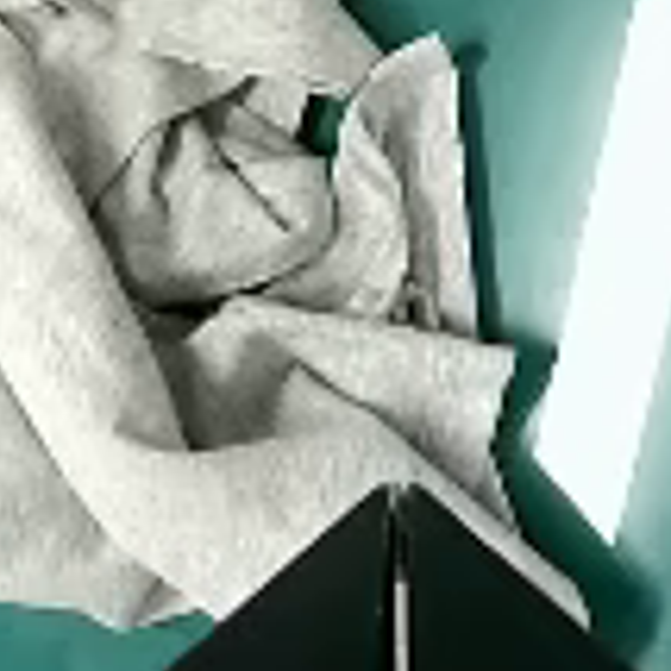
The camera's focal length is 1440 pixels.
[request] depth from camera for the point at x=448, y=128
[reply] 41.5 centimeters
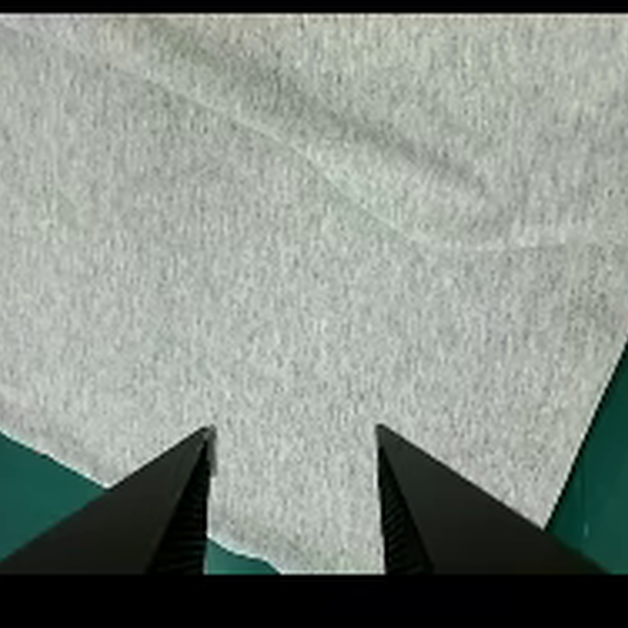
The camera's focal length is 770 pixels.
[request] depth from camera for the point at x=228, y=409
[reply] 36.3 centimeters
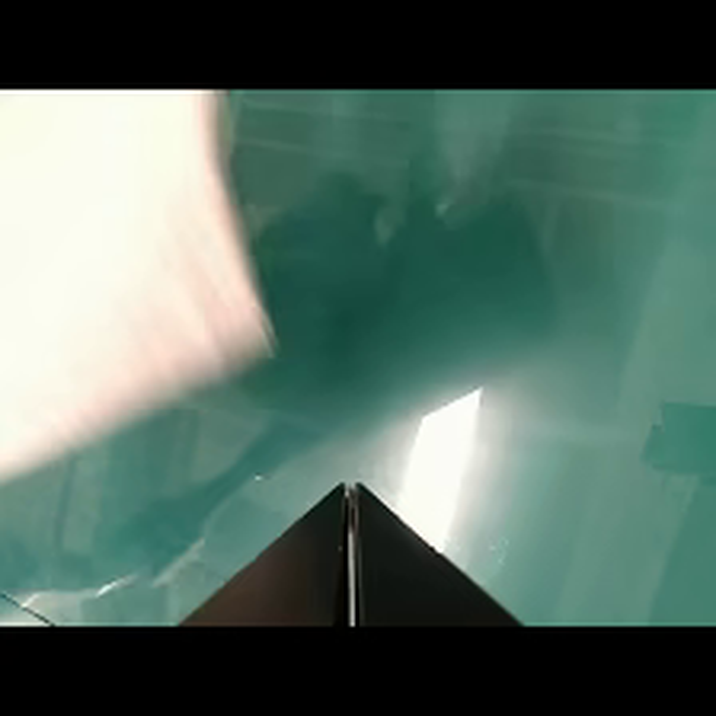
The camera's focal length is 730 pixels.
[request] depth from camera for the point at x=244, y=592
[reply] 11.4 centimeters
